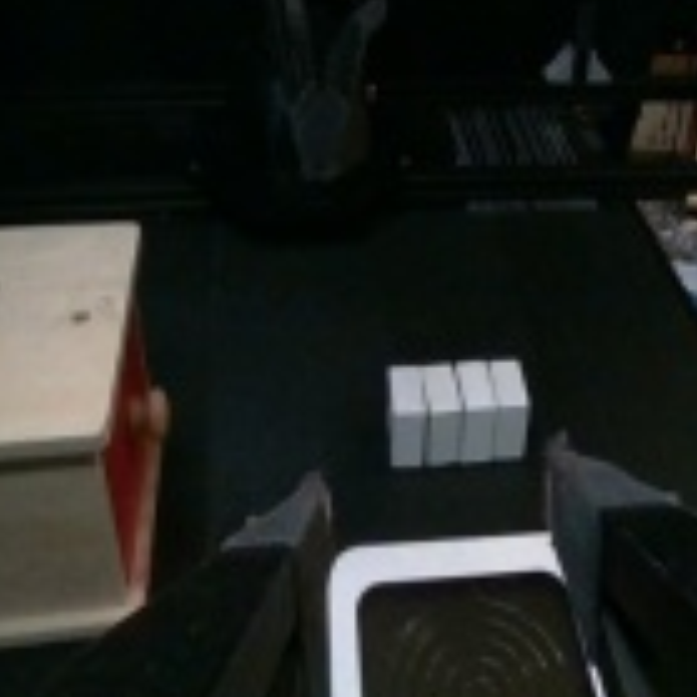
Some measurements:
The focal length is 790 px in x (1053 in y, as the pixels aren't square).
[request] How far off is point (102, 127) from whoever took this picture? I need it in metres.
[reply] 0.840 m from the camera.
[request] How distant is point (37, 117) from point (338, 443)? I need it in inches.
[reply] About 19.6 in apart.
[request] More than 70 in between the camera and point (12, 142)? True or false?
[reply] False.
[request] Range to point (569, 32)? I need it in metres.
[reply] The camera is 0.930 m from point (569, 32).
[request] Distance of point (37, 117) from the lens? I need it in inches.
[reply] Depth: 33.5 in.
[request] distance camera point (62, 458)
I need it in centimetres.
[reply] I'd estimate 39.2 cm.
